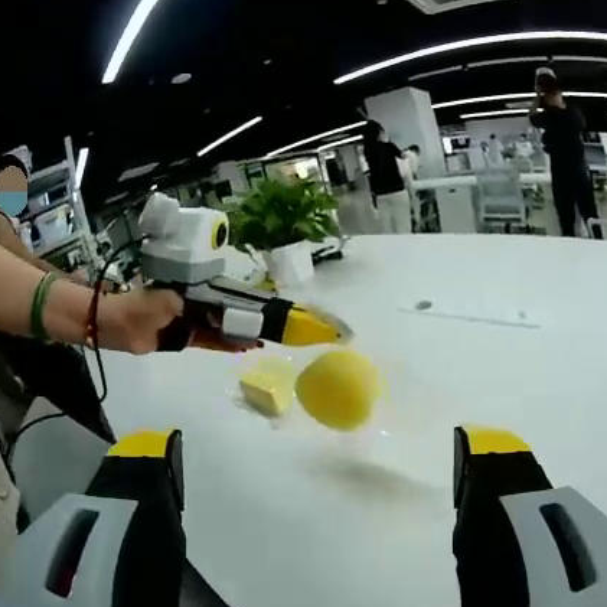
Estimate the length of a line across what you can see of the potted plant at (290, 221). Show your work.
Physical size: about 26.0 cm
Edge pixels: (263, 253), (320, 188)
Size in the image = sqrt((320 - 263)^2 + (253 - 188)^2) = 86 px
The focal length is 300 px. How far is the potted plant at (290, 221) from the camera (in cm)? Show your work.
Depth = focal length * physical size / size in the image = 300 * 26.0 / 86 = 90.7 cm
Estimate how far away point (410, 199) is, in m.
3.164
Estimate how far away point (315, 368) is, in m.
0.274
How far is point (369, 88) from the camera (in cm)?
454.9
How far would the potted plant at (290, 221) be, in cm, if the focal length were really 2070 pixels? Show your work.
Depth = focal length * physical size / size in the image = 2070 * 26.0 / 86 = 625.8 cm
